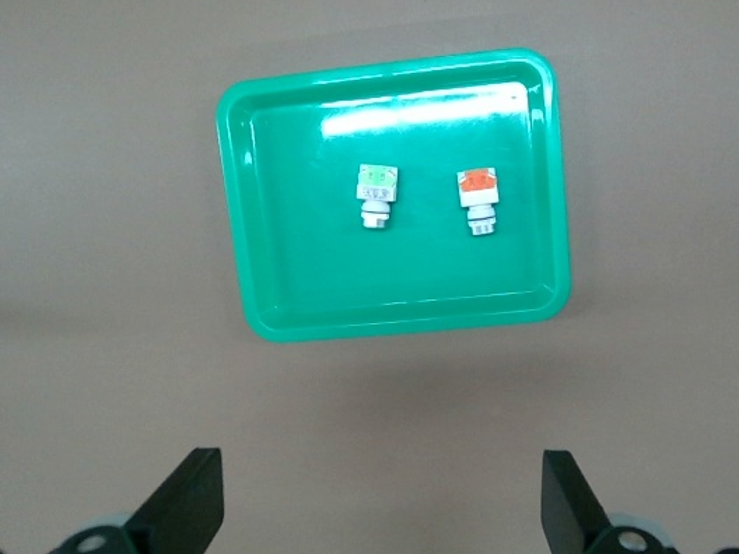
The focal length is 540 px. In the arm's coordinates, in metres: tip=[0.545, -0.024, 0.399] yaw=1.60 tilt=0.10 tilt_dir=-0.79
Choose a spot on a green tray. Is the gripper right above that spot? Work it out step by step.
Green tray: at (402, 302)
Spot straight below the gripper: (438, 256)
Offset right in the picture ≈ -0.038 m
Offset up in the picture ≈ -0.050 m
Picture right, in the arm's axes = (cos(yaw), sin(yaw)) = (cos(1.60), sin(1.60)) = (-0.029, 1.000)
Picture up, in the arm's axes = (-sin(yaw), cos(yaw)) = (-1.000, -0.029)
Move = offset right · picture right + offset up · picture up = -0.038 · (-0.029, 1.000) + (-0.050) · (-1.000, -0.029) = (0.051, -0.037) m
New position = tip + move = (0.545, -0.024) + (0.051, -0.037) = (0.596, -0.061) m
Length of the move = √(0.051² + (-0.037)²) = 0.063 m
Lined up (within 0.02 m)? 0.063 ≥ 0.02, so no
